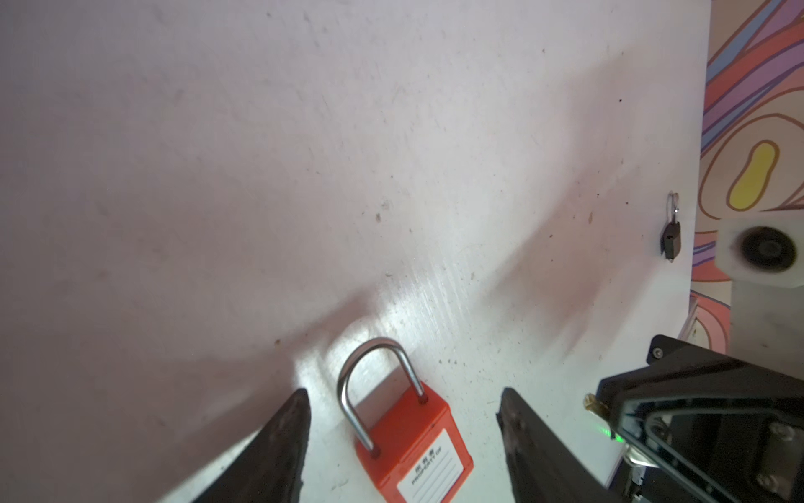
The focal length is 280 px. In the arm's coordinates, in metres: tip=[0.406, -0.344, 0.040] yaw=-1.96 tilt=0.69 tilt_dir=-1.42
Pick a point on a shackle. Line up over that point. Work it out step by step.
Shackle: pixel (381, 343)
Spot straight below the gripper: (364, 372)
Error right in the picture ≈ 0.004 m
Error up in the picture ≈ 0.014 m
Picture right, in the arm's axes = (cos(yaw), sin(yaw)) = (cos(-1.96), sin(-1.96)) = (-0.379, -0.925)
Picture up, in the arm's axes = (-sin(yaw), cos(yaw)) = (0.925, -0.379)
Move = error right * picture right + error up * picture up = 0.004 * (-0.379, -0.925) + 0.014 * (0.925, -0.379) = (0.011, -0.009) m
Target = tip + move = (0.406, -0.344) + (0.011, -0.009) = (0.417, -0.353) m
Distance to move = sqrt(0.011^2 + (-0.009)^2) = 0.014 m
Lined up already (within 0.02 m)? 0.014 < 0.02, so yes
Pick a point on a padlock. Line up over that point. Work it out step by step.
Padlock: pixel (414, 458)
Spot straight below the gripper: (364, 372)
Error right in the picture ≈ 0.010 m
Error up in the picture ≈ -0.028 m
Picture right, in the arm's axes = (cos(yaw), sin(yaw)) = (cos(-1.96), sin(-1.96)) = (-0.379, -0.925)
Picture up, in the arm's axes = (-sin(yaw), cos(yaw)) = (0.925, -0.379)
Move = error right * picture right + error up * picture up = 0.010 * (-0.379, -0.925) + (-0.028) * (0.925, -0.379) = (-0.030, 0.001) m
Target = tip + move = (0.406, -0.344) + (-0.030, 0.001) = (0.376, -0.343) m
Distance to move = sqrt((-0.030)^2 + 0.001^2) = 0.030 m
Lined up already (within 0.02 m)? 0.030 >= 0.02, so no
